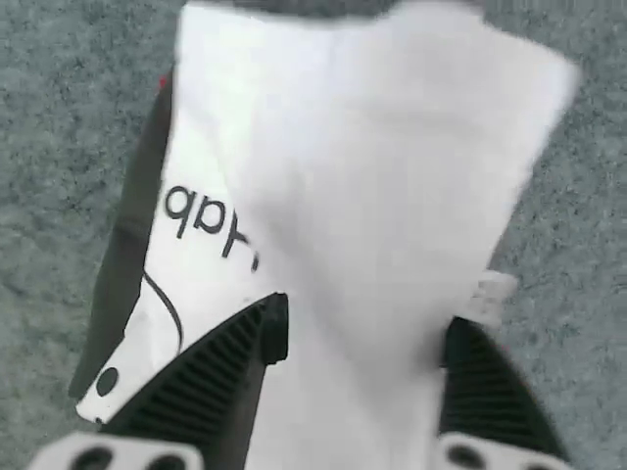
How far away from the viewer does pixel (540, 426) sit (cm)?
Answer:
Around 8.2 cm.
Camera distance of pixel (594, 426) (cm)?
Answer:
Roughly 26.5 cm from the viewpoint.
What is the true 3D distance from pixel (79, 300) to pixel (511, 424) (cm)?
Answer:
They're about 21.1 cm apart.
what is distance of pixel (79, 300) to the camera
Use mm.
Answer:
Approximately 227 mm.
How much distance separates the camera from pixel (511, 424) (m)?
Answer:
Somewhere near 0.082 m.
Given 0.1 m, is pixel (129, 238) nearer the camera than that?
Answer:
Nope.
